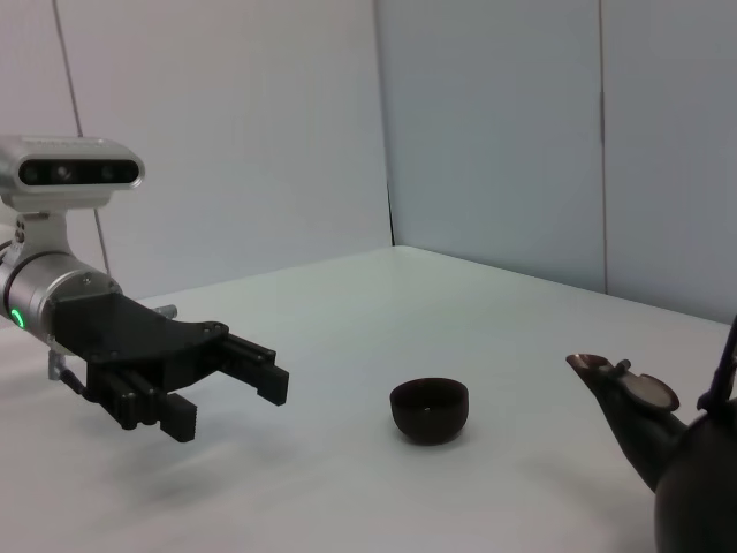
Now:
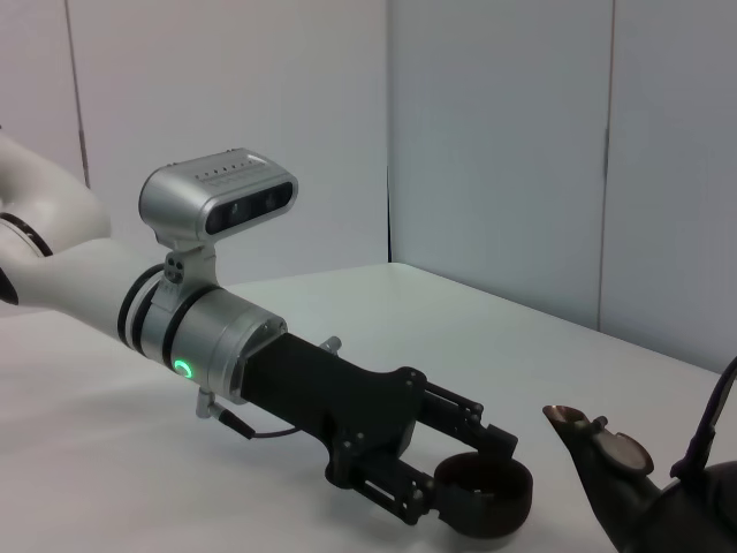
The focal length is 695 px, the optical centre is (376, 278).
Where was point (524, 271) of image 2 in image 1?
[526, 242]
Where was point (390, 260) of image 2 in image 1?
[394, 244]
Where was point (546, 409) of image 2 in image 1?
[569, 358]
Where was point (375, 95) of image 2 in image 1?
[364, 80]
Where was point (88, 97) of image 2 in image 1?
[80, 102]
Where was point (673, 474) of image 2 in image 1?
[699, 406]
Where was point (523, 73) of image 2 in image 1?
[510, 44]
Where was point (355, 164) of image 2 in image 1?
[349, 150]
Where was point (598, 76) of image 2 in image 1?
[586, 41]
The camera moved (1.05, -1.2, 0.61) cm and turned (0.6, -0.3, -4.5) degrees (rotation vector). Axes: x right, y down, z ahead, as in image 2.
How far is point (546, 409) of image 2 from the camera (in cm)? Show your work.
Match in image 1: (569, 358)
Lens distortion: small
Corrected for the turn = (569, 358) rotated by (-0.6, 0.3, 4.5) degrees = (566, 381)
Shift in y = 381 - 409 = -28 px
Pixels from centre = 381 - 278 = 103 px
Depth = (focal length × move down - pixels from centre × move ahead) / shift = (695 × (-1.2) - 103 × 0.61) / (-28) = (-834 - 62.83) / (-28) = -896.83 / (-28) = 32.0 cm
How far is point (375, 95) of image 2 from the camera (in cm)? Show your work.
Match in image 1: (364, 80)
Lens distortion: small
Corrected for the turn = (364, 80) rotated by (-0.6, 0.3, 4.5) degrees = (383, 88)
Shift in x = 383 - 375 = 8 px, too small to triangulate
Estimated depth ≈ 95.2 cm
